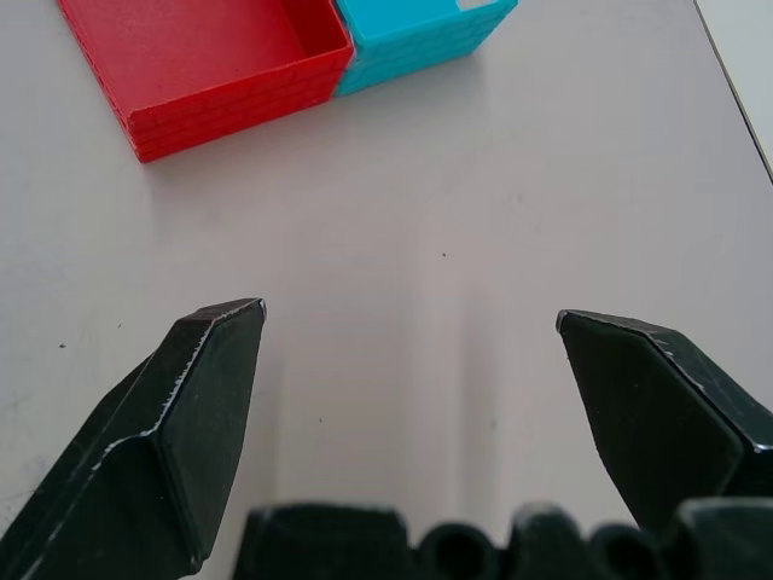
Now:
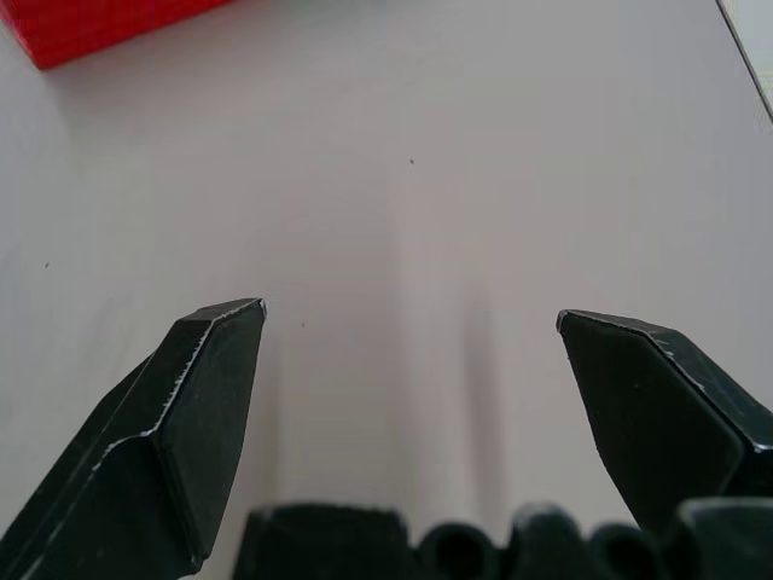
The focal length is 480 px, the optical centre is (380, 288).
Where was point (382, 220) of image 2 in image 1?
[419, 311]
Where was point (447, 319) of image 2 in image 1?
[470, 408]
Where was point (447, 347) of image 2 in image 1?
[468, 435]
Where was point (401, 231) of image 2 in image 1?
[435, 322]
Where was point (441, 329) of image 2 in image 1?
[463, 417]
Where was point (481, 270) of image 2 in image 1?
[506, 363]
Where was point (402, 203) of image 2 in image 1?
[439, 296]
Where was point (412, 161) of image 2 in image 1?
[451, 257]
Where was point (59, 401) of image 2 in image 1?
hidden
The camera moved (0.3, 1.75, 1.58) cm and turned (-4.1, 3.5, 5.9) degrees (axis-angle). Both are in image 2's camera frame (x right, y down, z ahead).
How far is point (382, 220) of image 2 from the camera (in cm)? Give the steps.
Same point in image 1: (419, 311)
Lens distortion: small
Corrected for the turn = (419, 311) rotated by (4.1, -3.5, -5.9) degrees = (390, 274)
Disparity in y = 274 − 220 = 54 px
Pixels from centre = 274 − 288 = -14 px
Depth = (focal length × move down − pixels from centre × move ahead) / disparity = (480 × 1.75 − (-14) × 1.58) / 54 = (840 − (-22.12)) / 54 = 862.12 / 54 = 16.0 cm
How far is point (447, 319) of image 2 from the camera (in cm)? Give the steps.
Same point in image 1: (470, 408)
Lens distortion: small
Corrected for the turn = (470, 408) rotated by (4.1, -3.5, -5.9) degrees = (449, 363)
Disparity in y = 363 − 319 = 44 px
Pixels from centre = 363 − 288 = 75 px
Depth = (focal length × move down − pixels from centre × move ahead) / disparity = (480 × 1.75 − 75 × 1.58) / 44 = (840 − 118.5) / 44 = 721.5 / 44 = 16.4 cm
